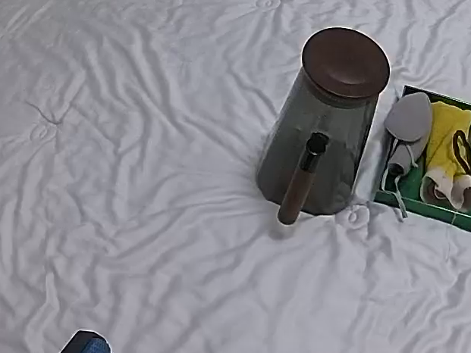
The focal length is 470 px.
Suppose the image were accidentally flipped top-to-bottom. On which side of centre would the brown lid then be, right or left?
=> Right
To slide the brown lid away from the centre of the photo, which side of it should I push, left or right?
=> Left
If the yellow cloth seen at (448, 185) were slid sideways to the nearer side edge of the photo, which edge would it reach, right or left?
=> Right
